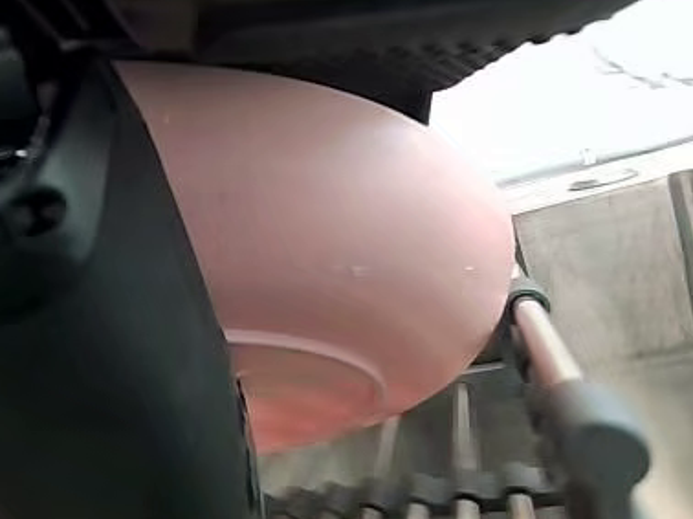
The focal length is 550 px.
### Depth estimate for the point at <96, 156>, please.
It's roughly 2.0 inches from the lens.

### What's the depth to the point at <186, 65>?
That's 2.7 inches.

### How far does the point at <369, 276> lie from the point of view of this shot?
Estimated at 3.4 inches.

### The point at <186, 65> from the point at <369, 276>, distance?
Looks like 1.6 inches.

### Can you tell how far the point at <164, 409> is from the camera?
Its depth is about 2.4 inches.

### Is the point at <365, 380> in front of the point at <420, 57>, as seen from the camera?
No.

